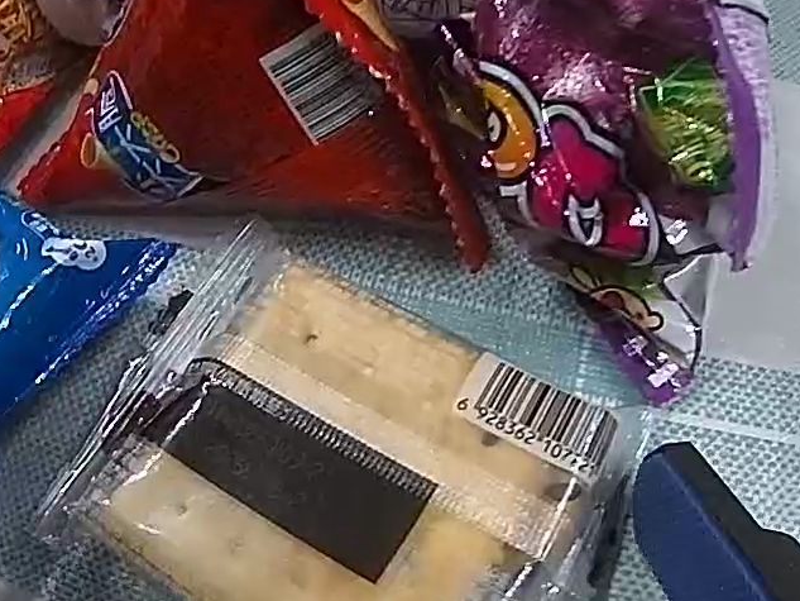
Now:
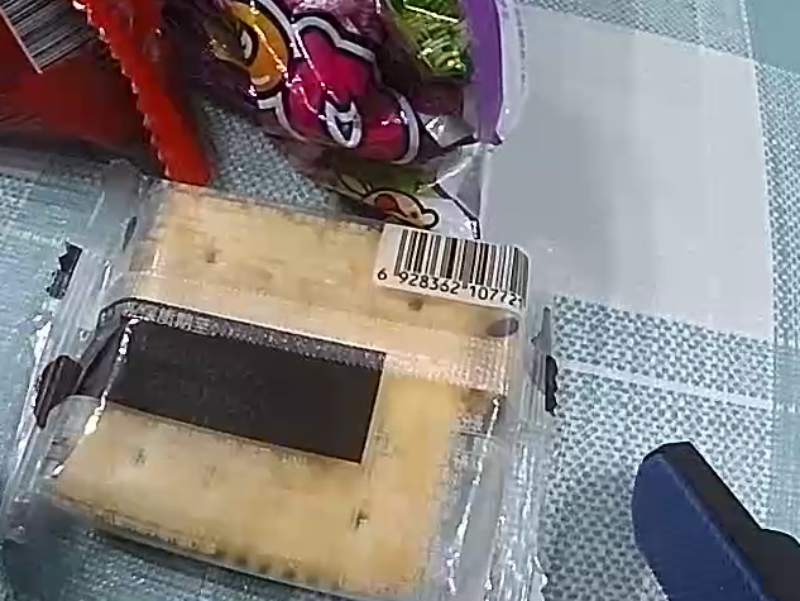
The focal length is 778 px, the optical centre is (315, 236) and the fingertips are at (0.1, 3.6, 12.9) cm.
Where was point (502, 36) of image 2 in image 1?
[761, 154]
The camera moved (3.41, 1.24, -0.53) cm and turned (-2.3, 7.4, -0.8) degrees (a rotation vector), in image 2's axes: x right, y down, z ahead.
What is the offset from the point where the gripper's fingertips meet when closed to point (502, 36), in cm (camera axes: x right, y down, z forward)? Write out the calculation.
Match in image 1: (761, 154)
Lens distortion: too large to triangulate
Estimated depth ≈ 12.0 cm
Right of the camera ≈ 3.0 cm
Down from the camera ≈ -3.2 cm
Offset = (right, down, depth) − fingertips = (3.0, -3.2, 12.0) − (0.1, 3.6, 12.9) = (2.9, -6.8, -0.9) cm
Would closing now pinch that exact spot? no
